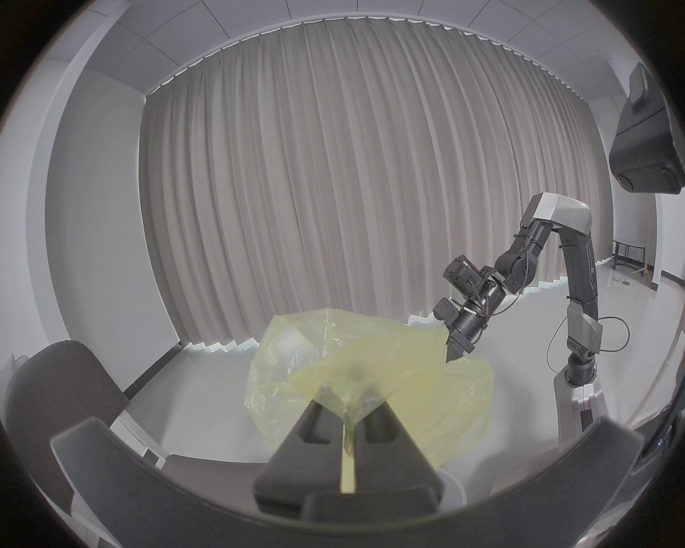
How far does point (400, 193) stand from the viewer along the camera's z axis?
1200 millimetres

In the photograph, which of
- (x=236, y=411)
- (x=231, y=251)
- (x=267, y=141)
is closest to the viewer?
(x=236, y=411)

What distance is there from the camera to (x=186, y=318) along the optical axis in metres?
1.443

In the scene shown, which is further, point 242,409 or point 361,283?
point 361,283

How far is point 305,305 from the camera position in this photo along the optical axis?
141.1 centimetres

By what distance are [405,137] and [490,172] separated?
780 mm

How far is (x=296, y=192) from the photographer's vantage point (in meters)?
1.229

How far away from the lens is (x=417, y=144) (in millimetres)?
1090

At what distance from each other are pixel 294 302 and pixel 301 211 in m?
0.679

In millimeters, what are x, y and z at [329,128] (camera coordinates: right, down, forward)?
(-92, -1025, 1082)

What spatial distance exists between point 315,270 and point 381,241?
1.730 feet

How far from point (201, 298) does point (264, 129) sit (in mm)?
1477

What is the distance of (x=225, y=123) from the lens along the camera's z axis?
3.488ft

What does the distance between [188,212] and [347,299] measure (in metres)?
1.508

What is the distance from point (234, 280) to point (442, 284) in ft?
5.452

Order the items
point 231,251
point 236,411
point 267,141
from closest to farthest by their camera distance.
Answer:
point 236,411
point 267,141
point 231,251

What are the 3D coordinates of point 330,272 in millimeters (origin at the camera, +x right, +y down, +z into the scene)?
(-93, -17, 1379)

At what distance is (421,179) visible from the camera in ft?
3.808

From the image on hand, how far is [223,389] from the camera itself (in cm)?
99.8

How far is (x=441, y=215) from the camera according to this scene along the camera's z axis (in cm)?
121.8

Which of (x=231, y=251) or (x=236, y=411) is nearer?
(x=236, y=411)

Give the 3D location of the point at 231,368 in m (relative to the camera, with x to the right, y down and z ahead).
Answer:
(-0.876, 0.733, 1.216)
